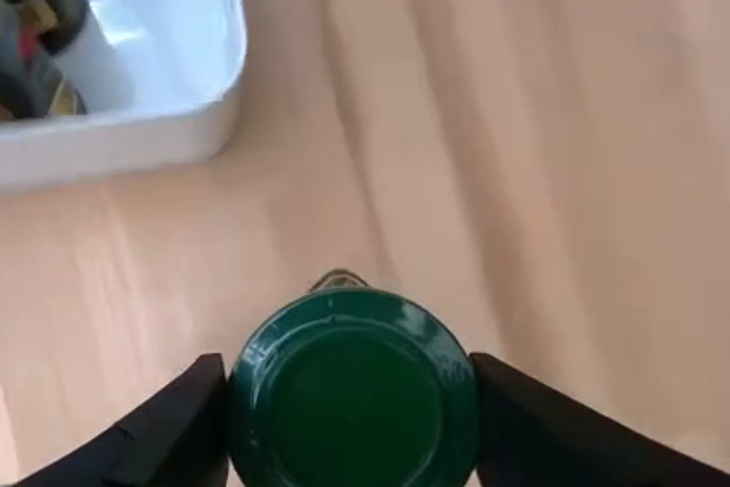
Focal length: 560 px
Which side of the frame should the arm head for if it wants to avoid the white tray at (151,62): left or right?

Right.

To drag the white tray at (151,62) toward the middle of the image, which side of it do you hold, left or right?

Right.

